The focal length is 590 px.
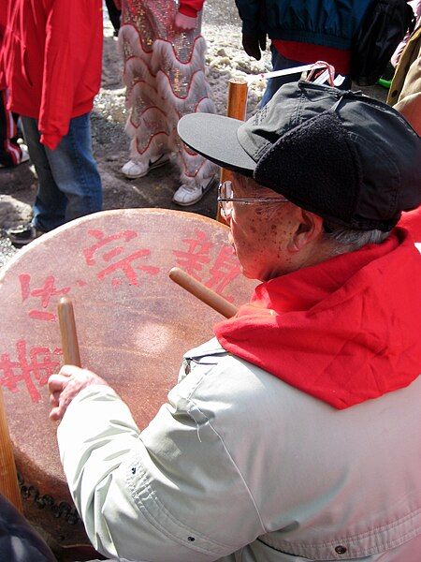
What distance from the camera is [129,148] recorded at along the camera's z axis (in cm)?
410

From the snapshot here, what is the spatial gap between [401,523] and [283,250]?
0.50 m

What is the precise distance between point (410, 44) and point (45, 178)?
185 centimetres

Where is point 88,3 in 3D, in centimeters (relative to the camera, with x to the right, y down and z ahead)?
(-49, -112, 238)

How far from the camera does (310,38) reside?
2.78m

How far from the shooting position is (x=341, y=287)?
3.08ft

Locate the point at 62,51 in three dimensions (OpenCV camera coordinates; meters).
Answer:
(-0.59, -0.92, 2.36)

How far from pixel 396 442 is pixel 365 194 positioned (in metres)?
0.40

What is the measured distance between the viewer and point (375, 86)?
508 centimetres

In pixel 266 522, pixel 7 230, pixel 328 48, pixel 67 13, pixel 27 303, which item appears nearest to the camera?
pixel 266 522

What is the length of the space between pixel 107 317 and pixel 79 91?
1337 mm

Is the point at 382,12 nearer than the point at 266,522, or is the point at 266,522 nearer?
the point at 266,522

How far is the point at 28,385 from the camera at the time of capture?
4.87 feet

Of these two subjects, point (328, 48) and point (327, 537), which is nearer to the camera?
point (327, 537)

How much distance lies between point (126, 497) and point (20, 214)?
9.03 feet

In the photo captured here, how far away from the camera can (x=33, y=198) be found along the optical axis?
363 centimetres

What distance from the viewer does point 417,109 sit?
2.25 m

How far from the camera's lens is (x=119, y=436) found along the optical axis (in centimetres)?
119

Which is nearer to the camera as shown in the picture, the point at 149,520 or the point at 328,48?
the point at 149,520

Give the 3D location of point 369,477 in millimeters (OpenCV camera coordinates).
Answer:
(251, 310, 931)

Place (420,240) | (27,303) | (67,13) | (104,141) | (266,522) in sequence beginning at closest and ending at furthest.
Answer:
(266,522) < (420,240) < (27,303) < (67,13) < (104,141)

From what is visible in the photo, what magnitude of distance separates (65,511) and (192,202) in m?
2.50

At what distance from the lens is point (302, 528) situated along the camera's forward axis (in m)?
0.96
